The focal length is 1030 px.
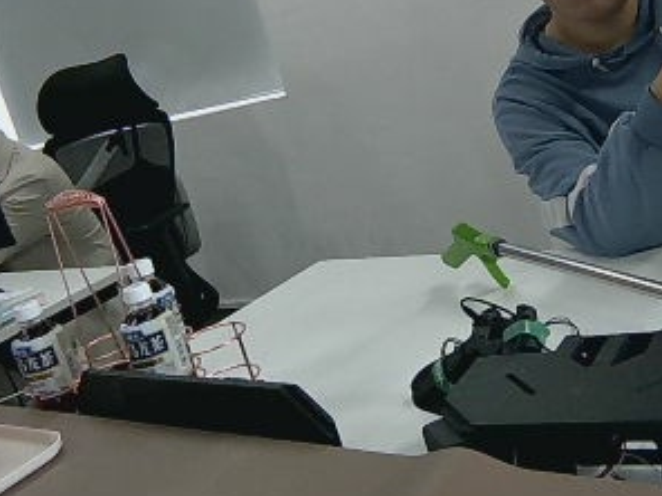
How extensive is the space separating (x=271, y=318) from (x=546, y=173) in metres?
0.470

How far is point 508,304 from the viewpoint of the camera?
4.378 ft

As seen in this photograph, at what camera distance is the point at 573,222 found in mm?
1418

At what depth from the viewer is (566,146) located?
4.883ft

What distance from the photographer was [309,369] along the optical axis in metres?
1.345

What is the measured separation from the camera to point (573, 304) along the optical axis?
4.100 ft

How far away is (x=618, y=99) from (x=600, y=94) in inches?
1.07

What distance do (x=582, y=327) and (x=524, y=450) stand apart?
0.437m

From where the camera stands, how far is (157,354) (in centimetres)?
114.9

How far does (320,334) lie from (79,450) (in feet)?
1.554

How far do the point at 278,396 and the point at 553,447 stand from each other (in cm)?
26.6

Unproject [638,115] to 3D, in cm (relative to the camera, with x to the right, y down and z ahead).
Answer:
(39.1, -16.9, 129.3)

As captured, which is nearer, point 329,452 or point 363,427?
point 329,452

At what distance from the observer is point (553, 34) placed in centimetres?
157.5

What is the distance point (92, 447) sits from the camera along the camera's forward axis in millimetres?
1056

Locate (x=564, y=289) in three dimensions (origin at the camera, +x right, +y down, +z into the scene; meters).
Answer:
(0.301, 0.053, 1.320)

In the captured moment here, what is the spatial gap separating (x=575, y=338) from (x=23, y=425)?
0.637 meters

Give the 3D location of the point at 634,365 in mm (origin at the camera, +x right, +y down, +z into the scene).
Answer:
(238, 92, 806)

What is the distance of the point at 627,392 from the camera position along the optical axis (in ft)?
2.522
